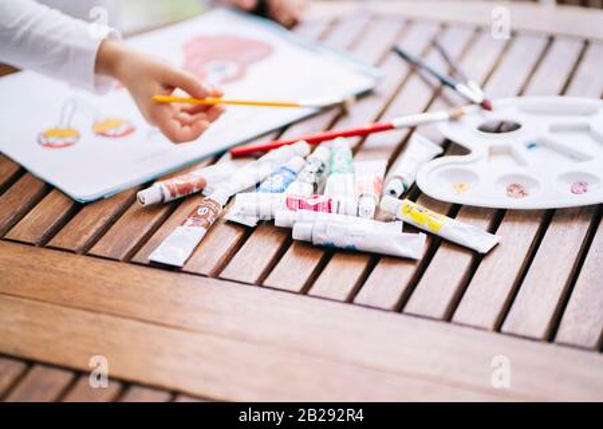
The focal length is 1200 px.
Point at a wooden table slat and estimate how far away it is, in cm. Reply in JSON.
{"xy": [513, 223], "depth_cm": 89.2}
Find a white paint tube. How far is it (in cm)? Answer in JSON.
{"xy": [362, 237], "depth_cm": 87.2}
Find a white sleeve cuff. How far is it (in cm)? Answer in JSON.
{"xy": [90, 59], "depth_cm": 100.1}
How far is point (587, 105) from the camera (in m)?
0.995
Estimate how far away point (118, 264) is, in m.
0.880
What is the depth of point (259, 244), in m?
0.892
